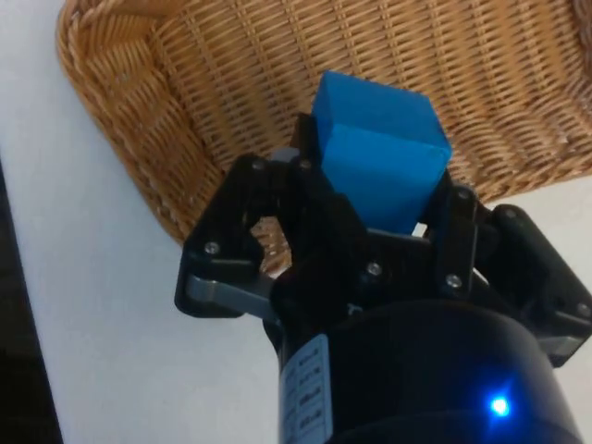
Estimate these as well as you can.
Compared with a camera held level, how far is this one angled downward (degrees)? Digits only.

60

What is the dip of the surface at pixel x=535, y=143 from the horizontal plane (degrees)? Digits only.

67

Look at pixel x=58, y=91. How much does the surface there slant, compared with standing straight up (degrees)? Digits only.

90

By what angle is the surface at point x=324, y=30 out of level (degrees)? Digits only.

1

